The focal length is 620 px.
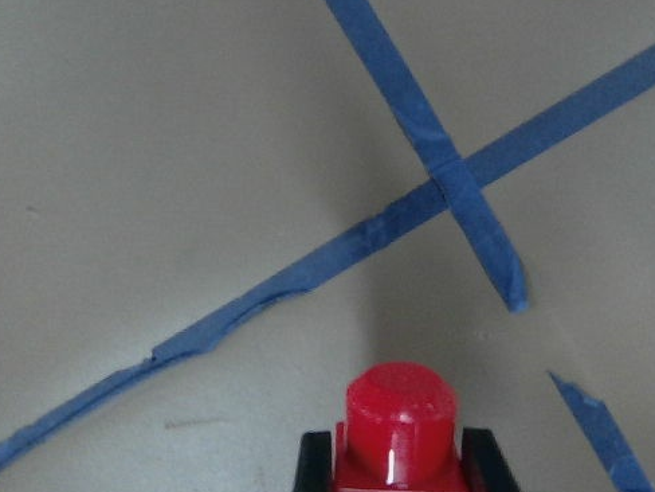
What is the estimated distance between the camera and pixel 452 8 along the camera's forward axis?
0.17m

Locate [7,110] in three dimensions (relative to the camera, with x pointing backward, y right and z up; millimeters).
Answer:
(-184, -93, 39)

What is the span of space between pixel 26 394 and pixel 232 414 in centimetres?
6.6

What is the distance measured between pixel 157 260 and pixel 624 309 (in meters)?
0.14

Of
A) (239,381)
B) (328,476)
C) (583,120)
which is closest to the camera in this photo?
(328,476)

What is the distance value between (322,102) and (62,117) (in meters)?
0.08

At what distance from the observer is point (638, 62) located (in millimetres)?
169

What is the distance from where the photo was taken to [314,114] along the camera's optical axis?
0.18 meters

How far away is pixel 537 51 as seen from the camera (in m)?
0.17

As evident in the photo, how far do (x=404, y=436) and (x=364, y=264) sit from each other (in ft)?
0.20

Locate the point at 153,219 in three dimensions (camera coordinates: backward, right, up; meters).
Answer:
(-0.187, -0.052, 0.008)

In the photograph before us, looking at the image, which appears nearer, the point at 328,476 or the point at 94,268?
the point at 328,476

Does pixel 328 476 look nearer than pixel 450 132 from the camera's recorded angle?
Yes

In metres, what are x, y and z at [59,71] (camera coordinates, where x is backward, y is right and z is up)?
(-0.181, -0.077, 0.050)

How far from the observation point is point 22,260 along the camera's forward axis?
7.58 inches

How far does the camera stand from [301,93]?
0.18 meters

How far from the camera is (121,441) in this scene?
0.20m

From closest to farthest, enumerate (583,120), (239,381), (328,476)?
(328,476) < (583,120) < (239,381)

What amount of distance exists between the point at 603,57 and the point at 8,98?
0.17 metres

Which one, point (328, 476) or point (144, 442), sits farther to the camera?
point (144, 442)

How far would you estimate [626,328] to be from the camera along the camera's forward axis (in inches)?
7.27

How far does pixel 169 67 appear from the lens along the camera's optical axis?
17.8cm

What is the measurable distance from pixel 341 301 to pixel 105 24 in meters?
0.10
